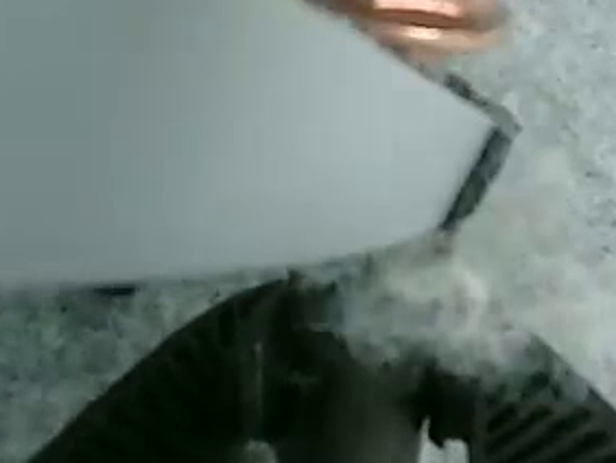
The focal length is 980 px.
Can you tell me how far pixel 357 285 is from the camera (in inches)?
4.54

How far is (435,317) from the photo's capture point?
0.12 metres

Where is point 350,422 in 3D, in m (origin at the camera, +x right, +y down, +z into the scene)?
(0.005, 0.022, 0.118)

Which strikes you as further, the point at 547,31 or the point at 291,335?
the point at 547,31

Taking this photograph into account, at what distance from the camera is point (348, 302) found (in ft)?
0.38

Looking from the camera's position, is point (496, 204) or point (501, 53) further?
point (501, 53)

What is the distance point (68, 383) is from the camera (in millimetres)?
178

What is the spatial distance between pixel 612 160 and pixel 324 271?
0.15 metres

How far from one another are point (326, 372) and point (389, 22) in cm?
4.7

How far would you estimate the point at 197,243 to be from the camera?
71 millimetres

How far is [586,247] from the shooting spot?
227 mm

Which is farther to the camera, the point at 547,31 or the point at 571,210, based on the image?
the point at 547,31

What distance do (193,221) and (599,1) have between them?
9.07 inches

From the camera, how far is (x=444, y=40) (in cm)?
8.6

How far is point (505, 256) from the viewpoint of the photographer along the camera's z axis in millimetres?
218

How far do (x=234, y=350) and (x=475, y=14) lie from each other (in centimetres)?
4.8

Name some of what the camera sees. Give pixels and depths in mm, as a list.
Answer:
- short black tubular sleeve (346, 429): 119 mm

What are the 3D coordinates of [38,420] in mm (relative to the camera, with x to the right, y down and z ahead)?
(-44, 31, 174)
